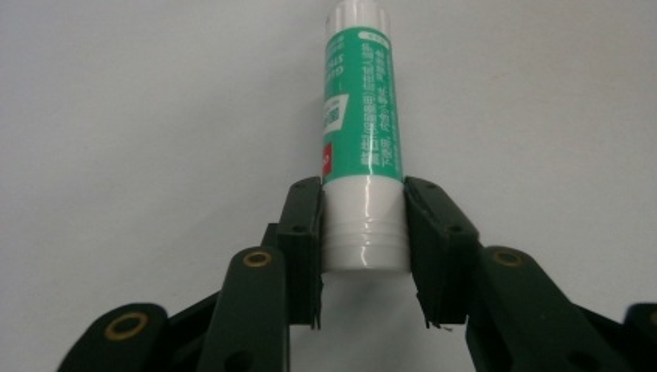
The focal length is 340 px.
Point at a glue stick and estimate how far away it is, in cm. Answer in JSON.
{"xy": [363, 236], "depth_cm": 7.7}
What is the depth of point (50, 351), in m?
0.111
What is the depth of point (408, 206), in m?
0.083
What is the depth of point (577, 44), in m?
0.176
